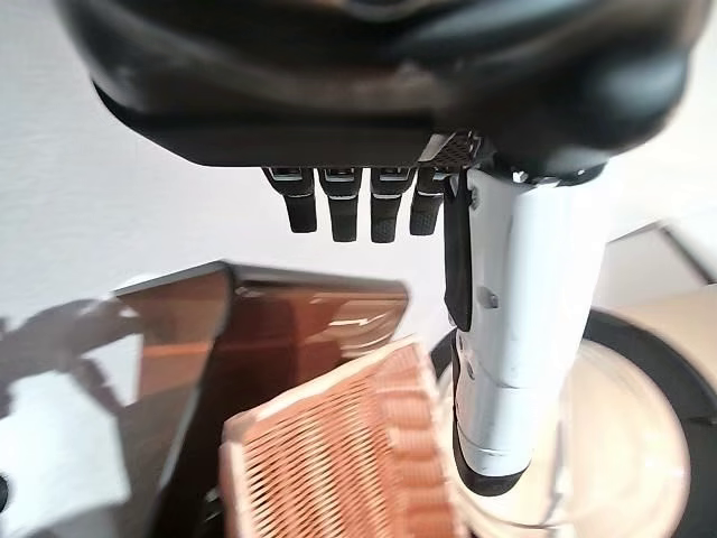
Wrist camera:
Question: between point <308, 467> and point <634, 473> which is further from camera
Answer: point <634, 473>

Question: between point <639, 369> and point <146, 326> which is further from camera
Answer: point <146, 326>

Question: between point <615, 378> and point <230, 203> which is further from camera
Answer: point <230, 203>

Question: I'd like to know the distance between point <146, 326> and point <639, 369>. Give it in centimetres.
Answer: 68.1

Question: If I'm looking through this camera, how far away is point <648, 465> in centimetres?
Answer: 42.4

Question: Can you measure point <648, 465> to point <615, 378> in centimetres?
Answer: 10.0

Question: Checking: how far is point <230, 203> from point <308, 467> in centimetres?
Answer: 52.3

